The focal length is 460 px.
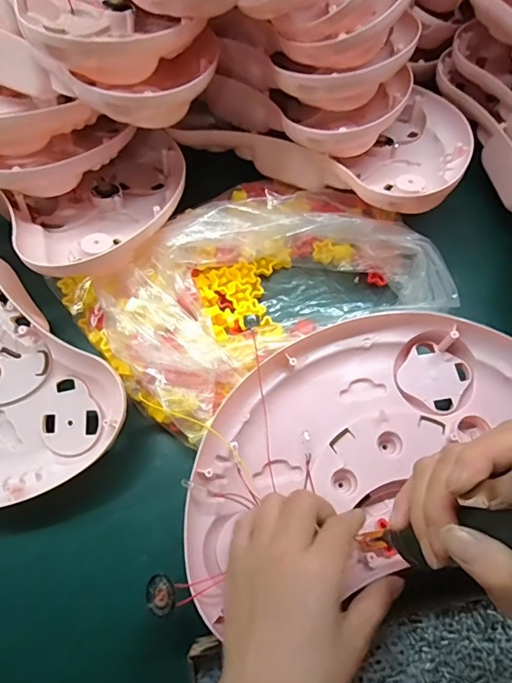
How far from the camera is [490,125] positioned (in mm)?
496

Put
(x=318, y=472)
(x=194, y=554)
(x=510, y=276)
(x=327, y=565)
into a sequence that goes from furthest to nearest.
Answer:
(x=510, y=276), (x=318, y=472), (x=194, y=554), (x=327, y=565)

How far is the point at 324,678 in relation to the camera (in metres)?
0.252

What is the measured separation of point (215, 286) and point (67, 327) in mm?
156

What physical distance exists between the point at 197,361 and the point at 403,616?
0.246m

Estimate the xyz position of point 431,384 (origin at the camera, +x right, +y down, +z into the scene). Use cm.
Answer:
(15.5, 3.8, 40.8)

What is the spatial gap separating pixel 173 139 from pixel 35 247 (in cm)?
19.8

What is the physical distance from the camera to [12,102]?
1.476 ft

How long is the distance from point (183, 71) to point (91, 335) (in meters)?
0.275

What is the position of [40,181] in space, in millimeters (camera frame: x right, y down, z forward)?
(-194, -145, 415)

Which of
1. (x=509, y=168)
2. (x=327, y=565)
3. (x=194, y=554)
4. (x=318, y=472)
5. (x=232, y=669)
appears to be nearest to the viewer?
(x=232, y=669)

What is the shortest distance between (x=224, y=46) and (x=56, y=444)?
0.418m

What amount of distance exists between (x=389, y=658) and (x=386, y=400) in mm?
188

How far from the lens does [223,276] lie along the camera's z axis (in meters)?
0.462

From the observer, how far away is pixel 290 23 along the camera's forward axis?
16.58 inches

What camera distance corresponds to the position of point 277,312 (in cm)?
47.6

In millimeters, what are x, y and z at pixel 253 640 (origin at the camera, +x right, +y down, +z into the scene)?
(-1, 170, 264)

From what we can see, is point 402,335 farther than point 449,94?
No

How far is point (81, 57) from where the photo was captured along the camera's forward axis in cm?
31.6

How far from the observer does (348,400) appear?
40.4 centimetres

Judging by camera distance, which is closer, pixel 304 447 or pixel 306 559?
pixel 306 559

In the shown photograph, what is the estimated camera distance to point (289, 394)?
1.300 ft

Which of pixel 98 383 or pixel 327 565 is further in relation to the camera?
pixel 98 383
